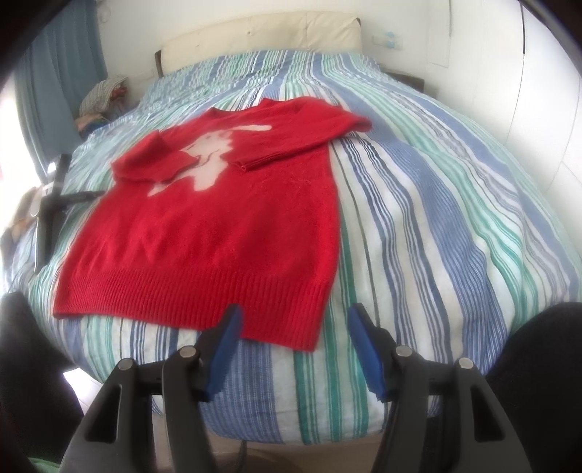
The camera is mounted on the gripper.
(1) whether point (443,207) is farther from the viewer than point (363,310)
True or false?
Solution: true
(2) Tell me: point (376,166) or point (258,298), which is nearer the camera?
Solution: point (258,298)
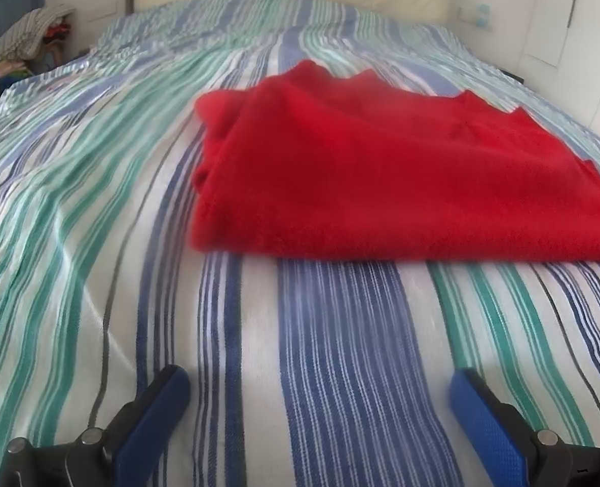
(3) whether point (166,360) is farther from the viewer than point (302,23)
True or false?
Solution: false
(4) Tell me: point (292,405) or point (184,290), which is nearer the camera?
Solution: point (292,405)
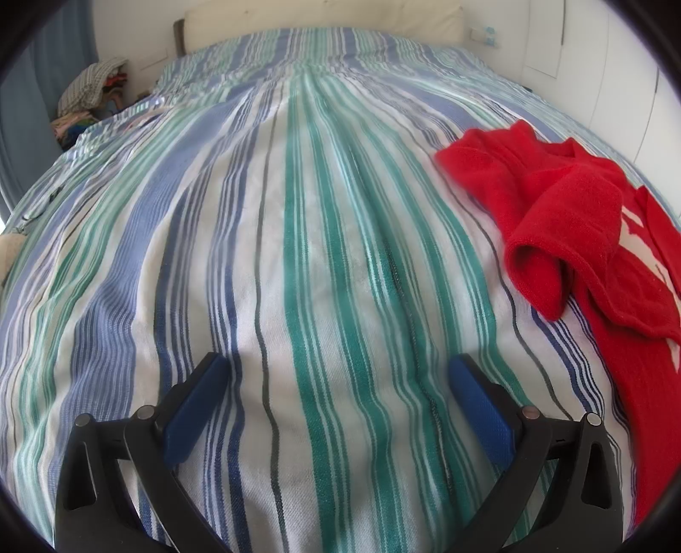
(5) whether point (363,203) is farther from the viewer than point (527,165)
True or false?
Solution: false
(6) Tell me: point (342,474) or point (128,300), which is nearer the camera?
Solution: point (342,474)
